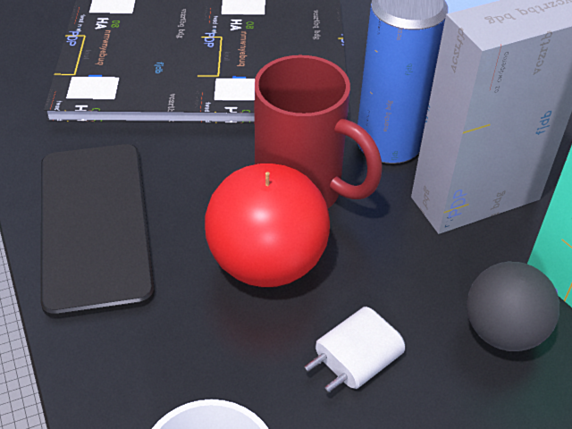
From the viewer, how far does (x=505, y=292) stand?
0.51 metres

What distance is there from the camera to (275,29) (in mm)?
755

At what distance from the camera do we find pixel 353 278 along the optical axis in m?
0.58

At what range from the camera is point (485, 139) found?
0.55 meters

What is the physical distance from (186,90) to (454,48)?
26.0cm

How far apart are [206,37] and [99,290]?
0.29 m

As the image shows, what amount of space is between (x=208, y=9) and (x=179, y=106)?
0.14m

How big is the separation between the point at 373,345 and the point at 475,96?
0.17 m

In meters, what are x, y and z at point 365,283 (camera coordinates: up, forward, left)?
(-0.048, 0.578, -0.055)

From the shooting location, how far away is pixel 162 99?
68.6 cm

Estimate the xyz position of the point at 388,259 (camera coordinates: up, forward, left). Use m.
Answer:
(-0.032, 0.593, -0.073)

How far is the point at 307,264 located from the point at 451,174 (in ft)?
0.38

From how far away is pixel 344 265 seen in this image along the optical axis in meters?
0.59

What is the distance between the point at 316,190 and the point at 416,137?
12.8 cm

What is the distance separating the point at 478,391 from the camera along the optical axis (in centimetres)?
52.3

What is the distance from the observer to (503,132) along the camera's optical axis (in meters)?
0.55

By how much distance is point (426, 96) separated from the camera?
614 mm

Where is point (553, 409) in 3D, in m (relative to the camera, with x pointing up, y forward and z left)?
(-0.120, 0.516, -0.165)
